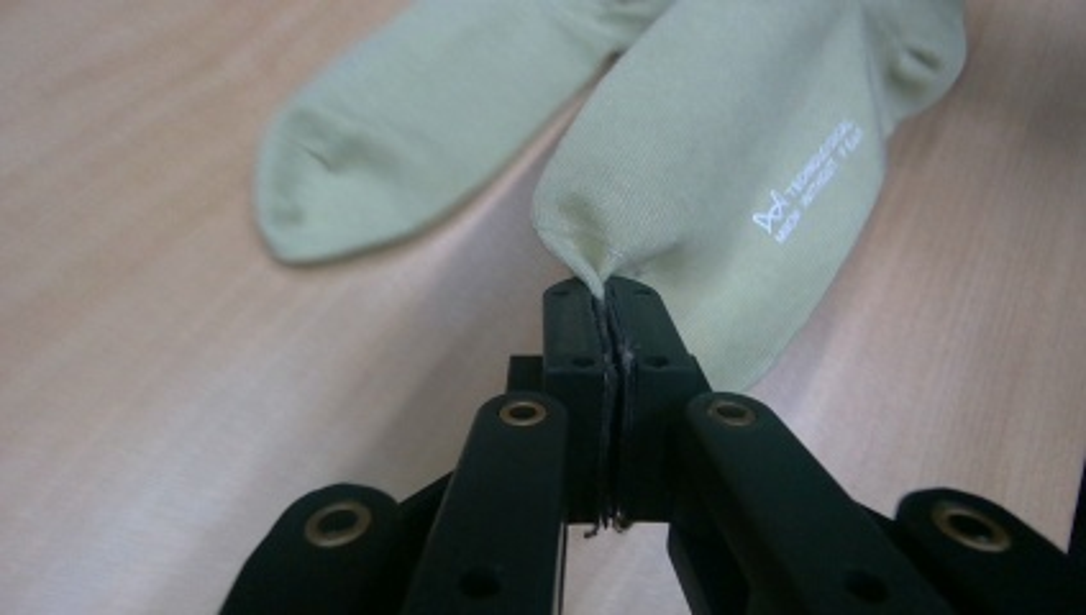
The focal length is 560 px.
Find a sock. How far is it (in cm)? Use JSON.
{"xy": [708, 193], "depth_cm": 12.0}
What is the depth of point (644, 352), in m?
0.080
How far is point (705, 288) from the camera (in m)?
0.122
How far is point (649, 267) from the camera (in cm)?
11.3
